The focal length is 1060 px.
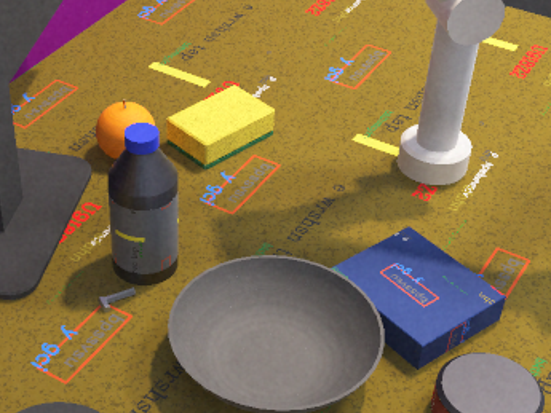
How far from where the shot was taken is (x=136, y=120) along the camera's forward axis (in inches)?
43.60

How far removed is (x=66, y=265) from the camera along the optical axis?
1009 mm

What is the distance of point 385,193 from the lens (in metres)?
1.12

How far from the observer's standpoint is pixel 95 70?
127.6cm

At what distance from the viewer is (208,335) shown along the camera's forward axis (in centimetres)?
93.5

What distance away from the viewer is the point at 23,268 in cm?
98.7

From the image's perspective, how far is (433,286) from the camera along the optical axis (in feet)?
3.19

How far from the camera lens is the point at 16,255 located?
3.282ft

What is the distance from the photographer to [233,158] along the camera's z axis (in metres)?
1.16
